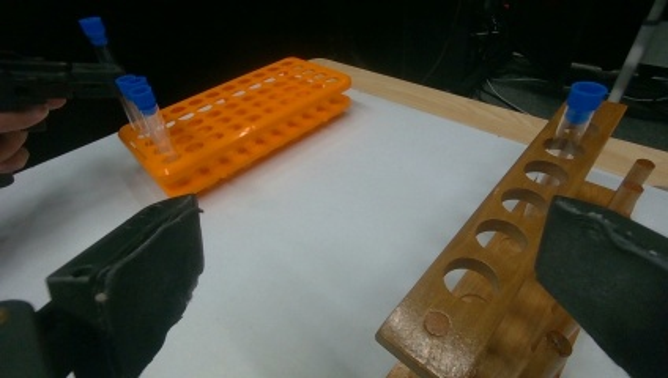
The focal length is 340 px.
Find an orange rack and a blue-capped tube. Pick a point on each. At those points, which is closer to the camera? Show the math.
Orange rack: at (256, 114), depth: about 36.1 cm
Blue-capped tube: at (142, 96), depth: about 26.2 cm
Compare the depths: 26.2 < 36.1
Closer: blue-capped tube
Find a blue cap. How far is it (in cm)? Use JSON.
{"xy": [96, 35], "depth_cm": 28.1}
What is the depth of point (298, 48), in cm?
146.9
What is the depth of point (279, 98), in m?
0.384
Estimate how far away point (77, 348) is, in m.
0.057
